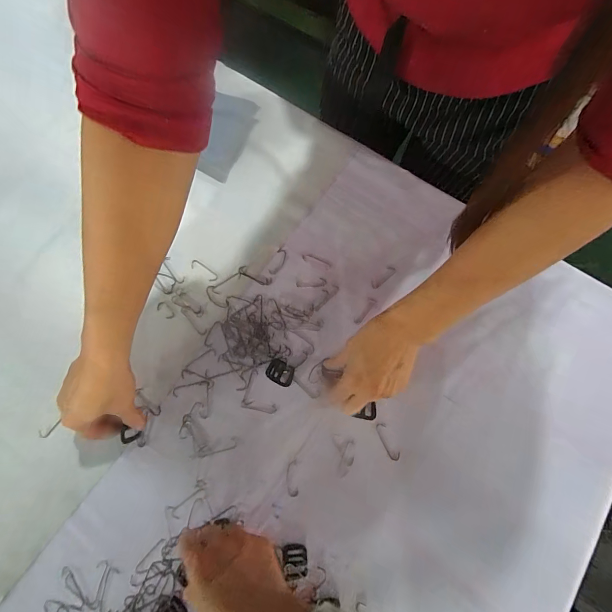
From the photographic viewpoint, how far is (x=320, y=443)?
1.331 feet

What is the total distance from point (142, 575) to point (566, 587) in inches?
17.30

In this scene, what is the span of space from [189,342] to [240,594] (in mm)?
257

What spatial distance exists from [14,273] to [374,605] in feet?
1.900

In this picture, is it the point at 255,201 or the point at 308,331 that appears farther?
the point at 255,201

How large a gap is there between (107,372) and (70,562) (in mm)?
219

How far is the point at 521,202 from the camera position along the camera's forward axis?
11.14 inches

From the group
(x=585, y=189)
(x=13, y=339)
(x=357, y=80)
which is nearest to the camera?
(x=585, y=189)

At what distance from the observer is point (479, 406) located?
42.3 cm

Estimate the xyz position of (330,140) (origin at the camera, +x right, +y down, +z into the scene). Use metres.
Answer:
(0.036, -0.245, 0.526)

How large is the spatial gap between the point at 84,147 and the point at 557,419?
0.552 meters

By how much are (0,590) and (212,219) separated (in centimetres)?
45.9

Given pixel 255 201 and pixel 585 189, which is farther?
pixel 255 201

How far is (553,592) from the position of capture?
1.198ft

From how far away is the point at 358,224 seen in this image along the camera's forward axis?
48.2 centimetres

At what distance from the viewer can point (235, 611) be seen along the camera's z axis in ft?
0.906

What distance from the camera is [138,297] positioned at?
0.308 meters

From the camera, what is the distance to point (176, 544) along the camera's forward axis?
0.371 meters

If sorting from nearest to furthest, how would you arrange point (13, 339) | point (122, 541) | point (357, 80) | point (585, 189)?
point (585, 189) → point (122, 541) → point (13, 339) → point (357, 80)

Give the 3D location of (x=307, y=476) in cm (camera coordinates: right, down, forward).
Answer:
(0.2, 19.1, 39.5)

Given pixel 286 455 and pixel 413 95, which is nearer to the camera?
pixel 286 455

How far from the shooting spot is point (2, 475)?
385 millimetres

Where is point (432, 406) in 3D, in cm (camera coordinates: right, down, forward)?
(14.9, 11.9, 41.9)
